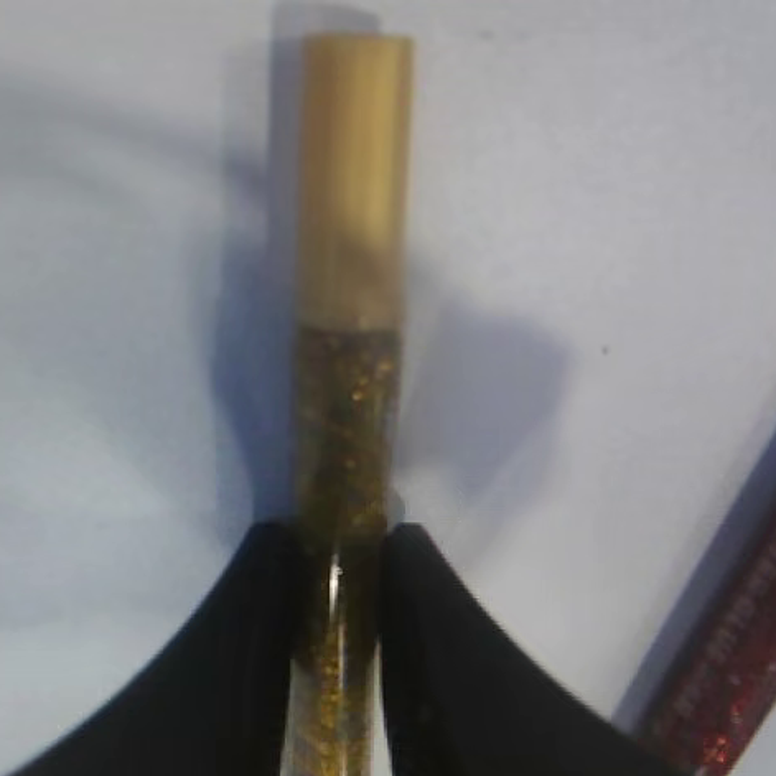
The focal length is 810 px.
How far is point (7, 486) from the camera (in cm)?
11.3
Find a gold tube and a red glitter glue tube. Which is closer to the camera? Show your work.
Gold tube: pixel (355, 247), depth ≈ 9.9 cm
Red glitter glue tube: pixel (765, 626), depth ≈ 12.6 cm
Compare the depths: 9.9 < 12.6
Answer: gold tube
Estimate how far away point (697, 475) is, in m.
0.124
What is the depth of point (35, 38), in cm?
9.1
